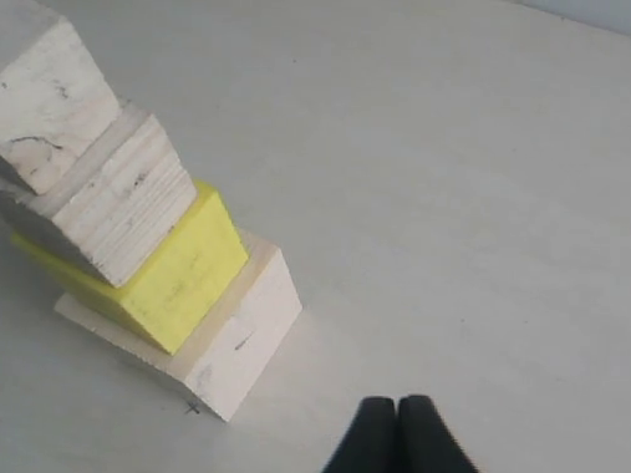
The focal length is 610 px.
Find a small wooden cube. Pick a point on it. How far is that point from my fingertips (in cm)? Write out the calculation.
Where the fingertips would meet: at (396, 443), depth ≈ 12.0 cm
Small wooden cube: at (126, 191), depth ≈ 21.3 cm
Forward = object depth - fingertip depth = 21.3 - 12.0 = 9.3 cm
Right of the fingertips ≈ -9.2 cm
Down from the fingertips ≈ -6.1 cm
Distance = sqrt(forward^2 + right^2 + down^2) = sqrt(9.3^2 + (-9.2)^2 + (-6.1)^2) = 14.4 cm
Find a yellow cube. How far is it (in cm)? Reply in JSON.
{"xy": [162, 303], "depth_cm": 25.6}
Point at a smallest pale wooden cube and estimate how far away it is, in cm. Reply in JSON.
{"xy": [223, 357], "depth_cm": 30.6}
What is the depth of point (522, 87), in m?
0.45
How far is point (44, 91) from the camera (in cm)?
17.7
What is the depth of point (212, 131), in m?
0.45
